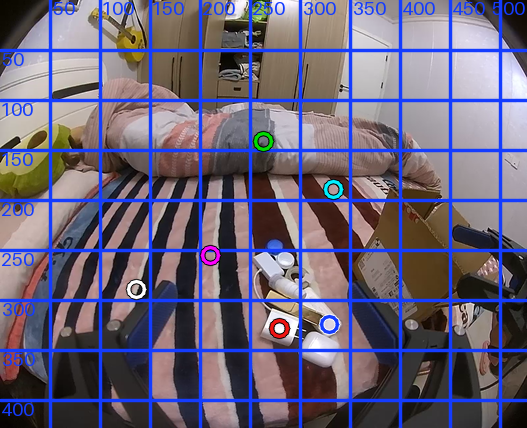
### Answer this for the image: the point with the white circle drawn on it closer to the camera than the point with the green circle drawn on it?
yes

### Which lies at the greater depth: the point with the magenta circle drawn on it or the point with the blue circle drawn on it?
The point with the magenta circle drawn on it, I'd say.

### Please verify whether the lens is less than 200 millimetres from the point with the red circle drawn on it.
no

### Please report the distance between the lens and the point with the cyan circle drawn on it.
Estimated at 594 millimetres.

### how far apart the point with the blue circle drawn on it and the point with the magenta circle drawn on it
Around 230 millimetres, point to point.

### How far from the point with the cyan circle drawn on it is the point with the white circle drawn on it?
Best guess: 575 millimetres.

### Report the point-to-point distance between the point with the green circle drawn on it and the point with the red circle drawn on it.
It comes to 490 millimetres.

